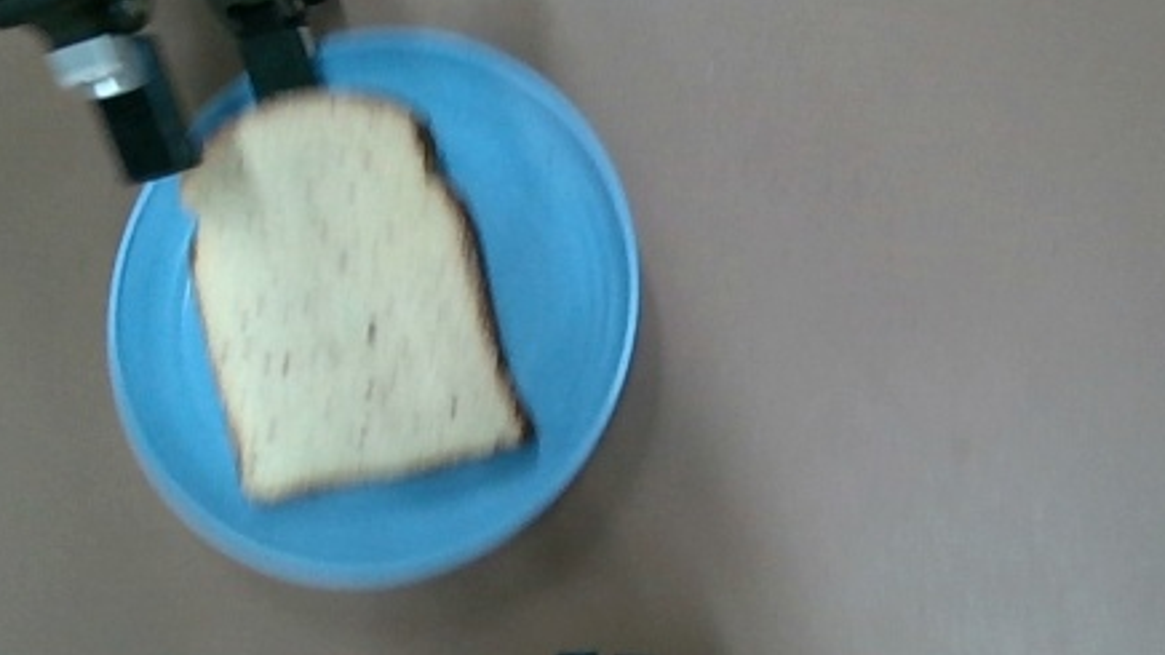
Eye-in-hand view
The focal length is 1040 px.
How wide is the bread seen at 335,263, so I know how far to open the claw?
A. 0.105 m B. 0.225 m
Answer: A. 0.105 m
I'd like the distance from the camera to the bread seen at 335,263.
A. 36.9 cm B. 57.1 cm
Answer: A. 36.9 cm
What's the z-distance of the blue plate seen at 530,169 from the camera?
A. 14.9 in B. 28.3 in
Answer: A. 14.9 in
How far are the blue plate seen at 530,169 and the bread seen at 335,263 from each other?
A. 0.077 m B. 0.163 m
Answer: A. 0.077 m
